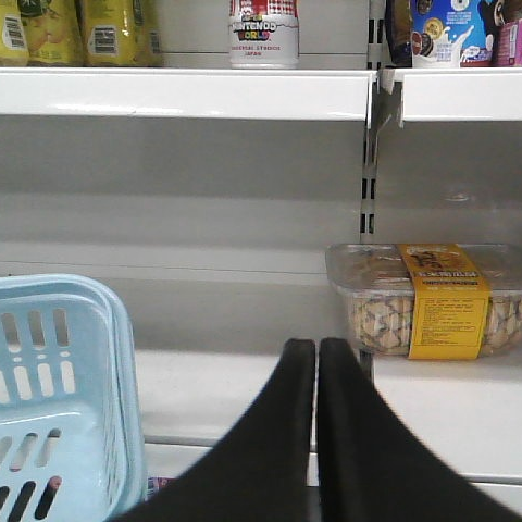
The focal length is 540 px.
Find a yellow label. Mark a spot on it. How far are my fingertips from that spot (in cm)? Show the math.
Where the fingertips would meet: pixel (319, 377), depth ≈ 12.0 cm
Yellow label: pixel (452, 293), depth ≈ 52.8 cm
Ahead = object depth - fingertip depth = 52.8 - 12.0 = 40.8 cm
Right of the fingertips ≈ 13.1 cm
Down from the fingertips ≈ 1.9 cm
Distance = sqrt(ahead^2 + right^2 + down^2) = sqrt(40.8^2 + 13.1^2 + 1.9^2) = 42.9 cm
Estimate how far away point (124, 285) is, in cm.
77.4
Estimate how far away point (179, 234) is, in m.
0.77
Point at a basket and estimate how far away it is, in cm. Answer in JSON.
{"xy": [59, 448], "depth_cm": 38.9}
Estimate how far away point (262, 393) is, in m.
0.09
